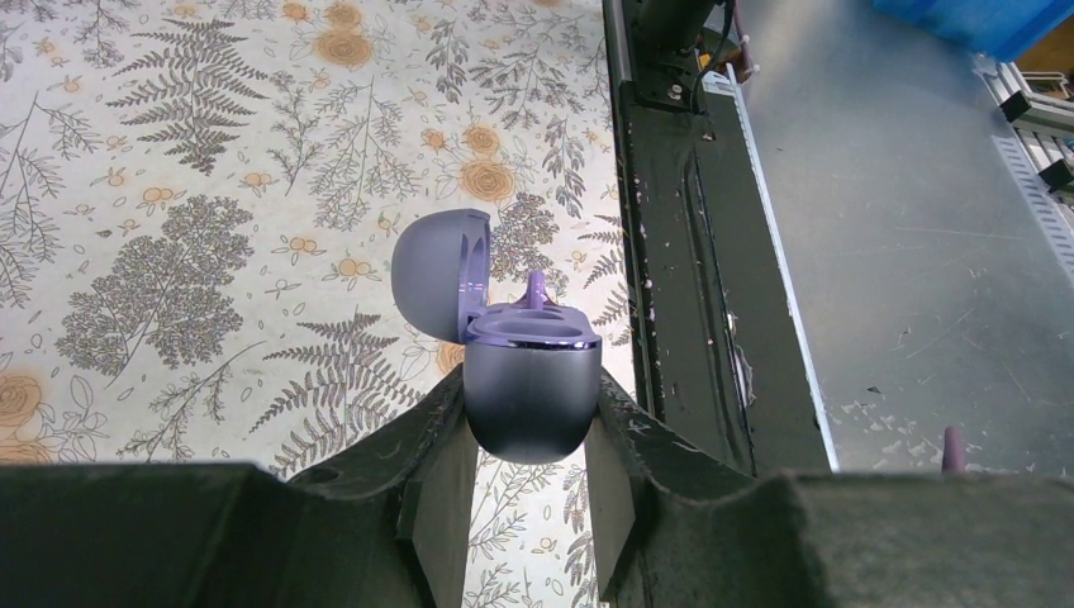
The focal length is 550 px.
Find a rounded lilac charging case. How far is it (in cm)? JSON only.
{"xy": [531, 341], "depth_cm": 9.7}
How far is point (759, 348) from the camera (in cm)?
40.2
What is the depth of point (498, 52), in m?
0.491
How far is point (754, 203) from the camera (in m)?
0.474
